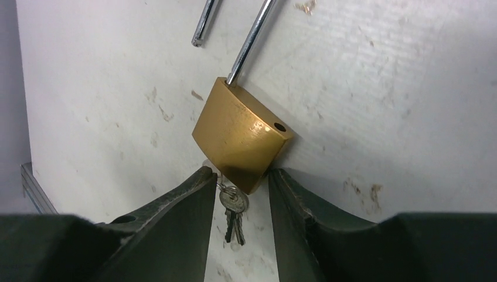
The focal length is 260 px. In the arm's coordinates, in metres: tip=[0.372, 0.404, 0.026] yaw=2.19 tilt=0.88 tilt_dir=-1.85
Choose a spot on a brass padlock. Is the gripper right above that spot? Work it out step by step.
Brass padlock: at (242, 135)
Spot straight below the gripper: (241, 171)
Error right in the image ≈ 0.003 m
Error up in the image ≈ 0.023 m
Image right, in the arm's axes = (cos(yaw), sin(yaw)) = (cos(2.19), sin(2.19)) = (-0.580, 0.814)
Image up, in the arm's axes = (-sin(yaw), cos(yaw)) = (-0.814, -0.580)
Move = error right * image right + error up * image up = 0.003 * (-0.580, 0.814) + 0.023 * (-0.814, -0.580) = (-0.020, -0.011) m
Target = tip + move = (0.372, 0.404) + (-0.020, -0.011) = (0.352, 0.393) m
Length of the move = sqrt((-0.020)^2 + (-0.011)^2) = 0.023 m
Lined up (within 0.02 m)? 0.023 >= 0.02, so no
